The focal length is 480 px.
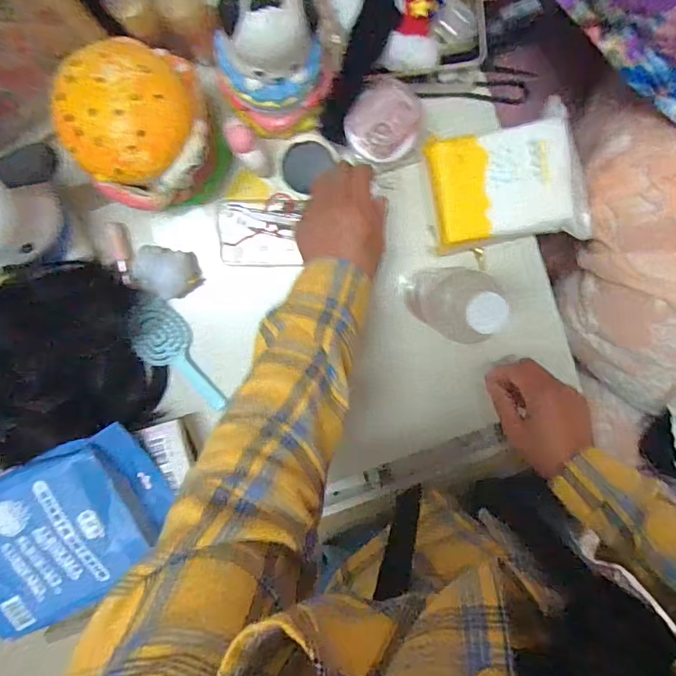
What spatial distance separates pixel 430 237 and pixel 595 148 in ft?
0.695

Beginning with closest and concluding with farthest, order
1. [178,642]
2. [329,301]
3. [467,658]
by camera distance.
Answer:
[467,658]
[178,642]
[329,301]

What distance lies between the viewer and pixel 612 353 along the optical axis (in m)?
0.554

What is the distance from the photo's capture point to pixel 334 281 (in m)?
0.414

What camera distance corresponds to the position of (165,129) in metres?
0.407

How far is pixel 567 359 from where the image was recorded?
566 mm

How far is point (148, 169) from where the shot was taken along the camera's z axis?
0.420m

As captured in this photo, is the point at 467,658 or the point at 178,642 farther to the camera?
the point at 178,642

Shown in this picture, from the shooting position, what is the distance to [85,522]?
1.571 ft

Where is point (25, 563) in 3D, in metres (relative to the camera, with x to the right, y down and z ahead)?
(-0.312, 0.226, 0.486)

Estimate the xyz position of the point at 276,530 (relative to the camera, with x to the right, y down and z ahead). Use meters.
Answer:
(-0.039, 0.120, 0.302)

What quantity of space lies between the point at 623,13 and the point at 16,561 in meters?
0.767

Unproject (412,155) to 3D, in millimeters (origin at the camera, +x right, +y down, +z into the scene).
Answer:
(83, -203, 528)

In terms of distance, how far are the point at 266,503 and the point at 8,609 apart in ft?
1.268

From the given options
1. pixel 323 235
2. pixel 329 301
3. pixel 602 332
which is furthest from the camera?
pixel 602 332

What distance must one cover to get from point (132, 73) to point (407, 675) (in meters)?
0.455

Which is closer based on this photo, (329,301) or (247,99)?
(329,301)

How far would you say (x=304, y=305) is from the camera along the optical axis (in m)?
0.408

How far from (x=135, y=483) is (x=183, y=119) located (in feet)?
1.217

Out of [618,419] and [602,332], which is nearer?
[602,332]

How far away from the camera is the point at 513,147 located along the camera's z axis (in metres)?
0.489

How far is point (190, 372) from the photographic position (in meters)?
0.573

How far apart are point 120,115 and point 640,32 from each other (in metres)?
0.458
